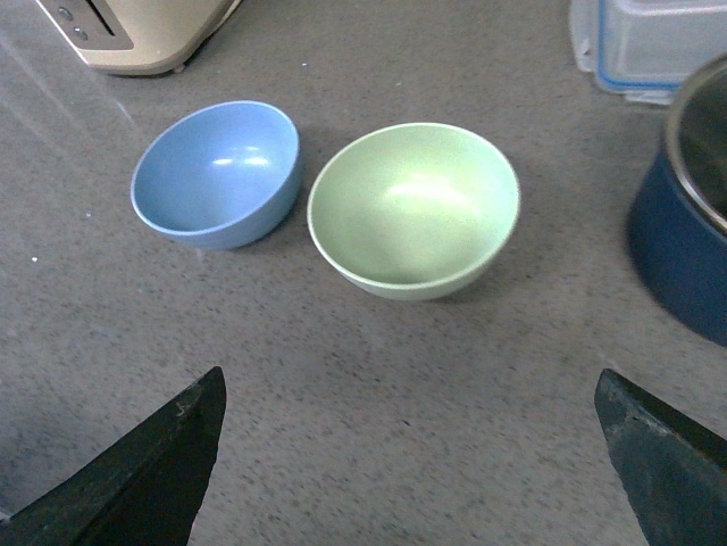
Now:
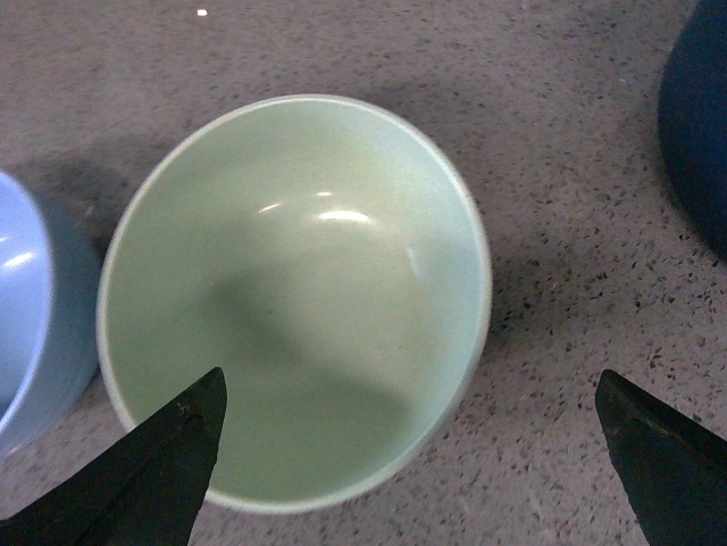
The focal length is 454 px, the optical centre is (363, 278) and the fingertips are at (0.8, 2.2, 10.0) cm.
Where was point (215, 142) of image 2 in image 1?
[396, 134]
